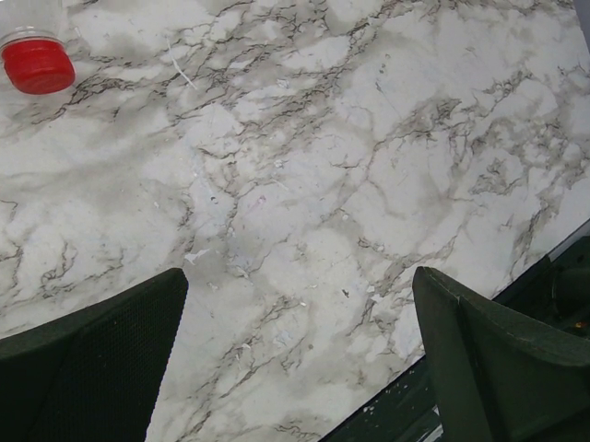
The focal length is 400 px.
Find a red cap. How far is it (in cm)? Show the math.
Location: (39, 66)
Edge pixels: (32, 40), (45, 93)
Span in pixels = √((45 - 32)² + (93 - 40)²) = 55 px
Physical span ≈ 2.8 cm
Depth = focal length · physical span / span in pixels = 400 · 2.8 / 55 = 20.4 cm
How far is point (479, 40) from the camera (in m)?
0.456
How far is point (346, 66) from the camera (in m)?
0.363
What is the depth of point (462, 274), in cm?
40.8
